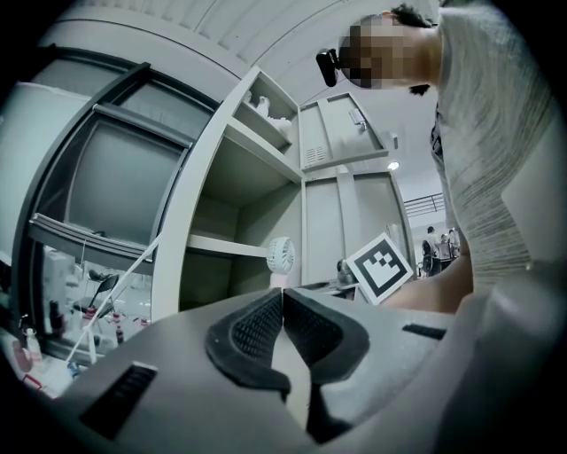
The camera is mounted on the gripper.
Which object has the greater depth, the fan @ (280, 258) or the surface at (374, 289)?
Answer:
fan @ (280, 258)
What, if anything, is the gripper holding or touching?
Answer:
a light-coloured handle-like object
How far off is the surface at (230, 265) from whoever took this picture in centimetres?
Answer:
58.3
Between the fan @ (280, 258) and the surface at (230, 265), what's the distance in centimetres?
Answer:
46.8
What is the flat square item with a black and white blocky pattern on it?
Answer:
a fiducial marker
From where the camera sits, does the surface at (327, 262) lie nearer than the surface at (226, 119)? Answer yes or no.
Answer:
no
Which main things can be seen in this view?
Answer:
A person with a head-mounted device, an open cabinet with shelves, a small white fan, a square patterned marker, glass window panels and black gripper fingers are in view.
